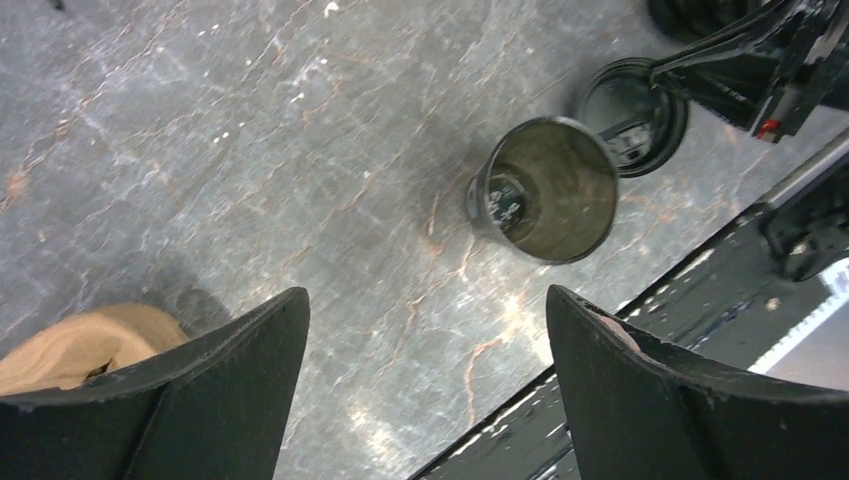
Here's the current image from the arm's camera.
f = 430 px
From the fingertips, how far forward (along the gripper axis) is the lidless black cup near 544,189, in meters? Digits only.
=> 0.163
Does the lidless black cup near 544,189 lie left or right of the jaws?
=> right
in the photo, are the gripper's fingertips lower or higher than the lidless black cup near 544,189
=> lower
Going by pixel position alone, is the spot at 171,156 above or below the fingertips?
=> above
